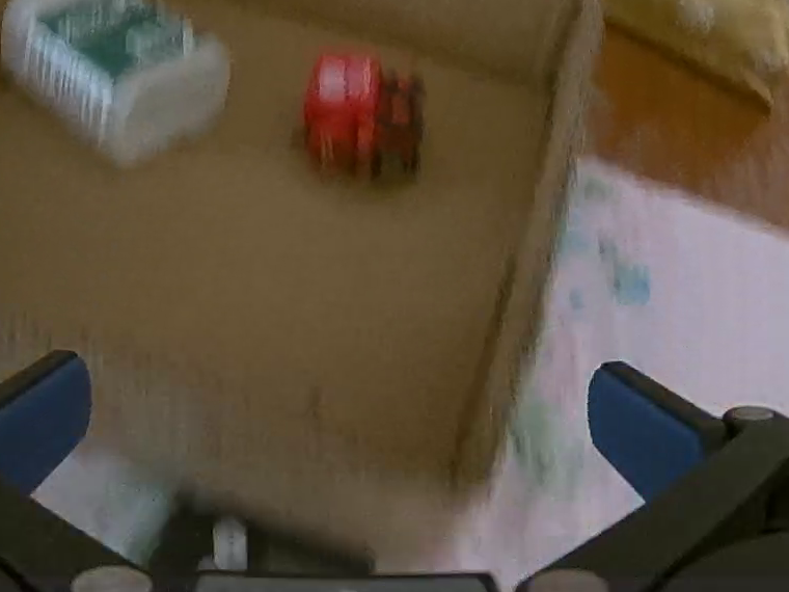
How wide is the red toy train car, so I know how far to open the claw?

Looks like 1.9 inches.

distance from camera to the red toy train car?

Somewhere near 12.2 inches.

